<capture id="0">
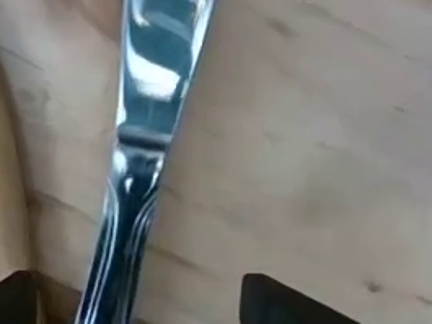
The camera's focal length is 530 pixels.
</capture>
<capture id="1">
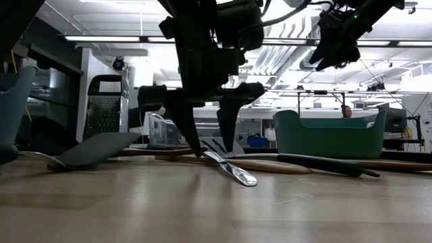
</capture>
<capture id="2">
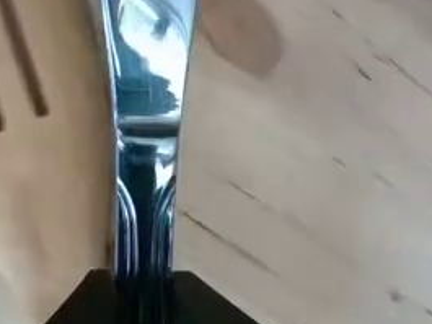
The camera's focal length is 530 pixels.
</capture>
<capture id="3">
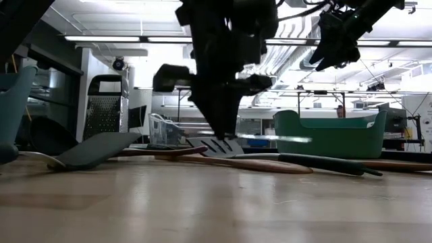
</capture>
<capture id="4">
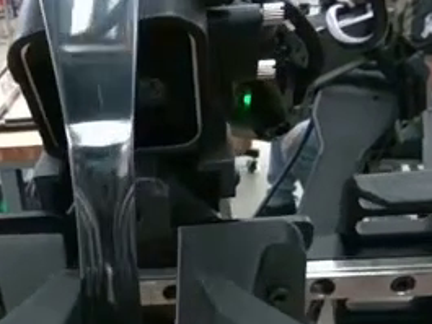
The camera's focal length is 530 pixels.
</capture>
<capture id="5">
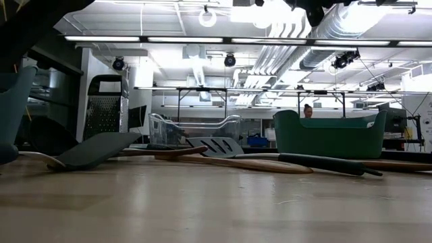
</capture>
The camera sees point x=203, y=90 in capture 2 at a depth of 5.7 inches.
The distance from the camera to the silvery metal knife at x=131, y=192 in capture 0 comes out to 4.5 inches.
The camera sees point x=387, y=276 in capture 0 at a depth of 5.0 inches.
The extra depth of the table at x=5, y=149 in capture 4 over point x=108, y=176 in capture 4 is 53.8 inches.
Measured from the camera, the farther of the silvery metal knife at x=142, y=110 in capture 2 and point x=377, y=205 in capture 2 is point x=377, y=205 in capture 2.
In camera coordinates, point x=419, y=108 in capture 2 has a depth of 5.9 inches.
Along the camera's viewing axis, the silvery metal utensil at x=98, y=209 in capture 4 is 4.1 inches out.
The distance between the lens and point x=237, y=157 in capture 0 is 4.8 inches.
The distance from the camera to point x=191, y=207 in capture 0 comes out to 4.8 inches.
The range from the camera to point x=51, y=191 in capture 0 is 4.7 inches.
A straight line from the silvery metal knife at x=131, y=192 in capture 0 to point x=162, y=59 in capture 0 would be 1.1 inches long.
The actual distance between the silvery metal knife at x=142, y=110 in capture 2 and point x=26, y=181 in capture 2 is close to 2.1 inches.
